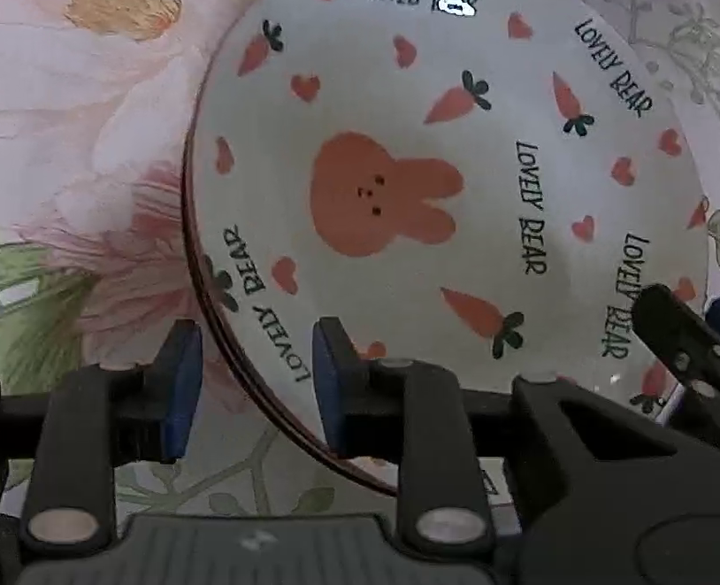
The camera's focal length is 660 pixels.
### At which pixel can you see the rabbit plate, and how far away, in inches?
<448, 201>, 9.2 in

### Which is nearer in depth, the spot at pixel <570, 344> or the spot at pixel <573, 460>?
The spot at pixel <573, 460> is the nearer one.

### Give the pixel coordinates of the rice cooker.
This photo doesn't show any rice cooker.

### What's the distance between the spot at pixel <12, 3> and the spot at pixel <312, 23>?
Just about 4.7 in.

